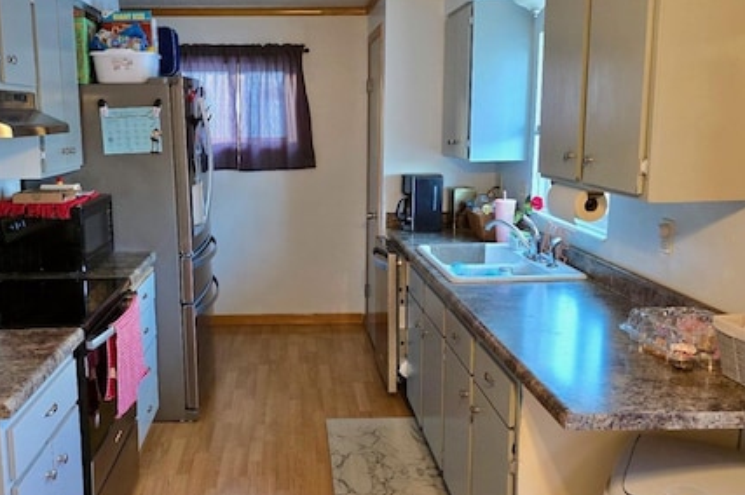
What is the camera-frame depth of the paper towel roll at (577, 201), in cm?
252.0
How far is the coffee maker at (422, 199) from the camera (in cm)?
402.7
